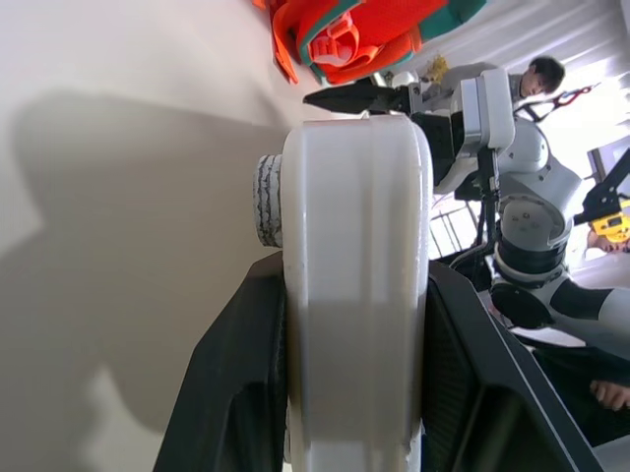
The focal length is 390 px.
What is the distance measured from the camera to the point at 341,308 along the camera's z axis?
7.1cm

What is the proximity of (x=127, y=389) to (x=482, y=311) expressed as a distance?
87mm

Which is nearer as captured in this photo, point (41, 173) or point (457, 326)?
point (457, 326)

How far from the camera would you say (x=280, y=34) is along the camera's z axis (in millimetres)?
345

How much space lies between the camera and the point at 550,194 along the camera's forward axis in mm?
297

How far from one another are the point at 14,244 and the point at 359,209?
7.7 cm

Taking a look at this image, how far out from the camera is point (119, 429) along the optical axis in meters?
0.09

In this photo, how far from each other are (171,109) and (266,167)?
0.10 m

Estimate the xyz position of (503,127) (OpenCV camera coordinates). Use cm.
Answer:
(11.1, -6.5, 22.7)

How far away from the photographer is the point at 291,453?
0.262ft

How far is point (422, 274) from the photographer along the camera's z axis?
7.1 centimetres

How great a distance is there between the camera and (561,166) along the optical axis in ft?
0.98

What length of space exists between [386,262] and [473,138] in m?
0.19

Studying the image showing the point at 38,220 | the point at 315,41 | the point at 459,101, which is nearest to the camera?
the point at 38,220

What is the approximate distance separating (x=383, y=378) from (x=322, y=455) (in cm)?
2.1

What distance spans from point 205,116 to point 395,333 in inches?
5.75

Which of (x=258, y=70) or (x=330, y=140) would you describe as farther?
(x=258, y=70)

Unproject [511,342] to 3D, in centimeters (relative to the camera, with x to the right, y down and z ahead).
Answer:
(3.2, 1.7, 6.2)

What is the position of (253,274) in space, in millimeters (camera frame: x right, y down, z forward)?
(-12, 8, 78)

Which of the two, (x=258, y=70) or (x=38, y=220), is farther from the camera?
(x=258, y=70)

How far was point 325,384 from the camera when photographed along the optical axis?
2.89 inches

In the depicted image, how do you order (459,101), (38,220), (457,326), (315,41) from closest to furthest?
1. (457,326)
2. (38,220)
3. (459,101)
4. (315,41)

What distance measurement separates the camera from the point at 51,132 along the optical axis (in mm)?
103
